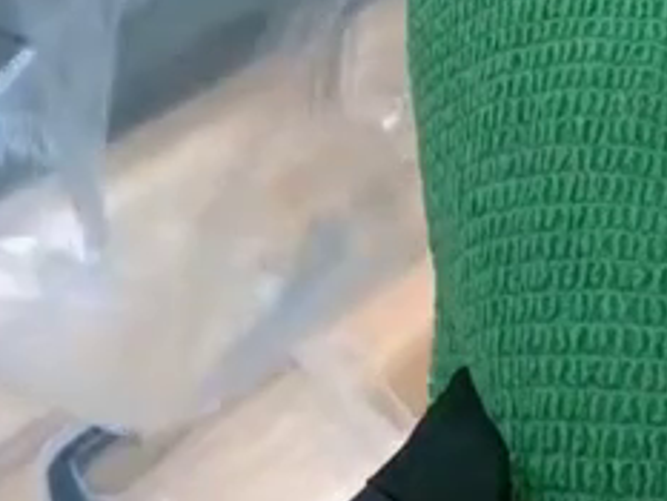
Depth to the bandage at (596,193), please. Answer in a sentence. It's about 8.1 centimetres away.
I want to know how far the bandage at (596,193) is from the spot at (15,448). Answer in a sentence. I'd say 38.0 centimetres.
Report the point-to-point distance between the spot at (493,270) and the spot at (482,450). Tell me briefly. roughly 1.7 centimetres
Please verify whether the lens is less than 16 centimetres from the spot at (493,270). yes
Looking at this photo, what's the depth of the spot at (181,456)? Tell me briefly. Roughly 40.3 centimetres from the viewpoint.
